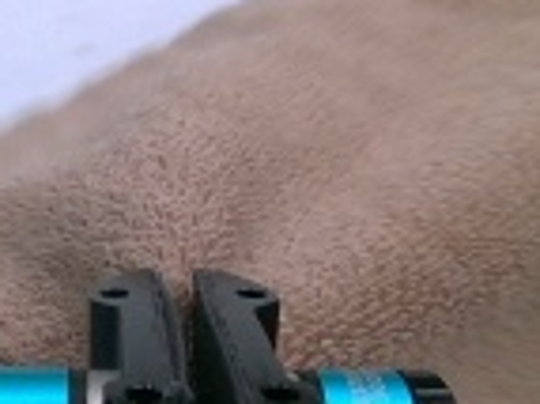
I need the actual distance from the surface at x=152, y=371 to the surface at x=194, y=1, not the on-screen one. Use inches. Around 6.7 inches
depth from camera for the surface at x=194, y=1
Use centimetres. Around 23.7 centimetres
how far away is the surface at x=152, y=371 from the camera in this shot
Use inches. Around 3.3 inches
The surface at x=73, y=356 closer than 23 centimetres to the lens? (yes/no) Yes
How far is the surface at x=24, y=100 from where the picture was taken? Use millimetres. Around 193 millimetres
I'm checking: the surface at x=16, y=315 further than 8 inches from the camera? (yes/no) No
